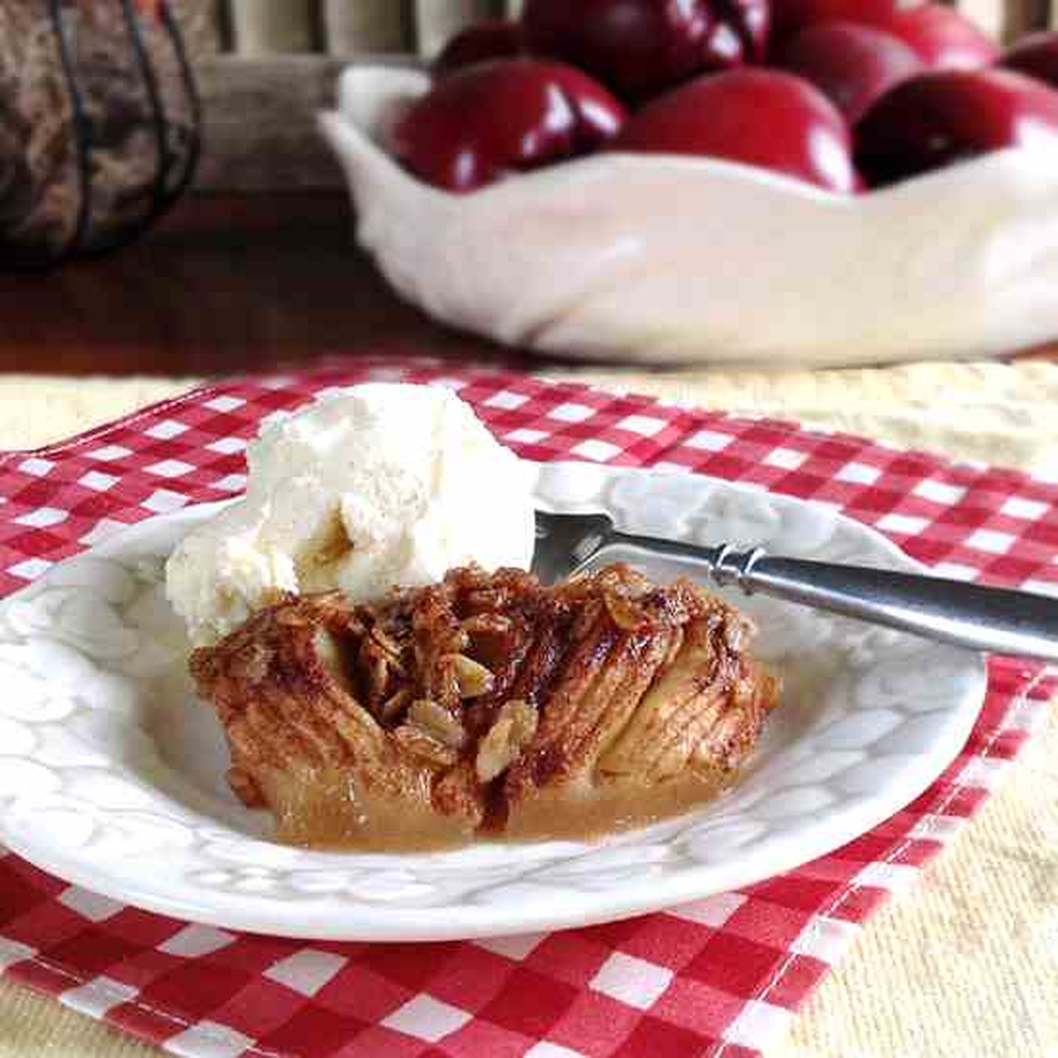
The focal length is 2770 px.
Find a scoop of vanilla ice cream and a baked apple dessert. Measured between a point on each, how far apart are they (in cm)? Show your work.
Scoop of vanilla ice cream: at (358, 506), depth ~ 48.1 cm
Baked apple dessert: at (485, 710), depth ~ 43.7 cm
Offset in the image plane ~ 4.0 cm
Depth offset = 48.1 - 43.7 = 4.4 cm
Straight-line distance = sqrt(offset in the image plane**2 + depth offset**2) = sqrt(4.0**2 + 4.4**2) = 5.9 cm
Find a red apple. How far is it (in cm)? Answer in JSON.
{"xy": [751, 125], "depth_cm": 76.0}
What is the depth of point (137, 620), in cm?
50.3
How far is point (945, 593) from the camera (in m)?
0.47
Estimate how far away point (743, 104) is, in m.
0.77
